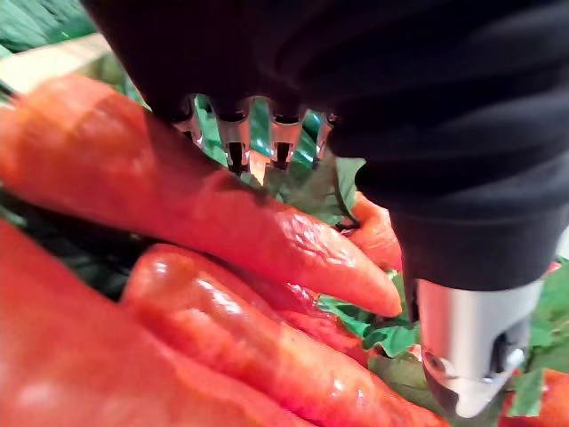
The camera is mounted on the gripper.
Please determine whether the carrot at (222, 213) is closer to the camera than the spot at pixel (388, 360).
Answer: Yes.
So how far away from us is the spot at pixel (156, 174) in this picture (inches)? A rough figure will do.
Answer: 3 in.
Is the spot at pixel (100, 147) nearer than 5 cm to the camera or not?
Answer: No.
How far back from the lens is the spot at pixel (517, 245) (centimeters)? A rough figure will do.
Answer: 6 cm.
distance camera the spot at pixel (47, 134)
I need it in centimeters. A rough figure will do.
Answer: 7 cm.
